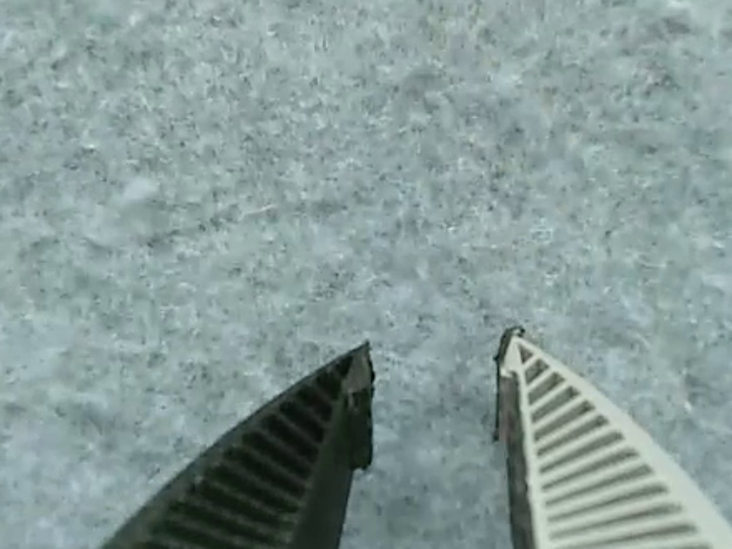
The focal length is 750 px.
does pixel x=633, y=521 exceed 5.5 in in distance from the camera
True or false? false
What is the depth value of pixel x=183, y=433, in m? 0.140 m
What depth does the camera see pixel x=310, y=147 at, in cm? 13.7 cm
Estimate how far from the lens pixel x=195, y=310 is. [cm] 14.0 cm
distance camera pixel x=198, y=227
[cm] 14.0 cm
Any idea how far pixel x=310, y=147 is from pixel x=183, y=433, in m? 0.057 m
